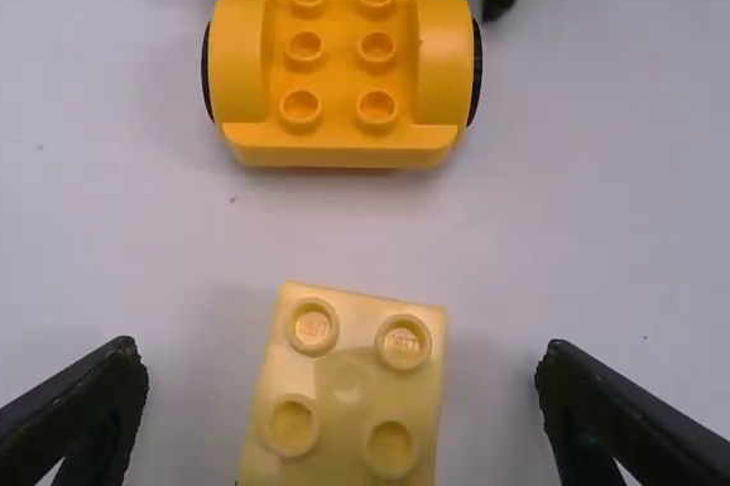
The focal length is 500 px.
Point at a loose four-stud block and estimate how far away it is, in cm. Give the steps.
Location: (353, 379)
Endpoints: (258, 383), (441, 401)
Span in the image = sqrt((441 - 258)^2 + (401 - 383)^2) = 184 px
Actual span ≈ 3.2 cm
Distance from the camera = focal length * actual span / span in the image = 500 * 3.2 / 184 = 8.7 cm
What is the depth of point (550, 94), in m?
0.13
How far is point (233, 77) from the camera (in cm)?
10.4
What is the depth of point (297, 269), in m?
0.12
